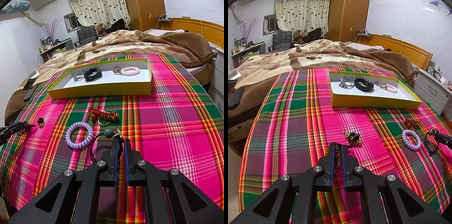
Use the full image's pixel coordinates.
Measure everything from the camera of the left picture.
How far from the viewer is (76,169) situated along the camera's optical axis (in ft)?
0.435

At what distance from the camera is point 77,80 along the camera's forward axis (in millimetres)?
337

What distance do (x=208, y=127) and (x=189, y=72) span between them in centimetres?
21.3

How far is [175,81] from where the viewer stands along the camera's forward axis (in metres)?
0.231

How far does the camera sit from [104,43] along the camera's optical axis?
1121 mm

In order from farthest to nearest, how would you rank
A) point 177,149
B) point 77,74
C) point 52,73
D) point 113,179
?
point 52,73 → point 77,74 → point 177,149 → point 113,179

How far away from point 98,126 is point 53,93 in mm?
184

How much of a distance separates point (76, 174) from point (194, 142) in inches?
6.24

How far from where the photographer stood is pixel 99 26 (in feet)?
6.079

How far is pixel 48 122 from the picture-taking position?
0.219 metres

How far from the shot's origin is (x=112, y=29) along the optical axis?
6.165 ft

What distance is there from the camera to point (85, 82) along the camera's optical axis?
12.18 inches

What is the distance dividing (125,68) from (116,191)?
313 mm

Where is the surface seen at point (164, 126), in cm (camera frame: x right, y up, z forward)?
(8.4, -2.3, 15.2)

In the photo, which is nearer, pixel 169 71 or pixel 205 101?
pixel 205 101

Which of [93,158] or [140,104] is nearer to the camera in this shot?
[93,158]

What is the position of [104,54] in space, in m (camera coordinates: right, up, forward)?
(-0.065, 0.430, 0.709)
